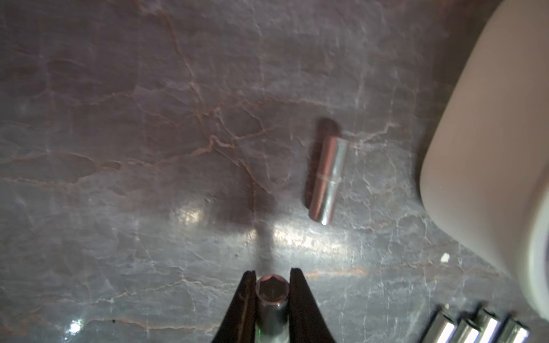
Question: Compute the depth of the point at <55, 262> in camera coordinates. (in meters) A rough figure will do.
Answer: 0.12

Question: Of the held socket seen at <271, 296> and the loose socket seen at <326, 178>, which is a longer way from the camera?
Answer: loose socket

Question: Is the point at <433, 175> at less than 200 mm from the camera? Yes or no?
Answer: Yes

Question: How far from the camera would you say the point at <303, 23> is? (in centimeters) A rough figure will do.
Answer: 10

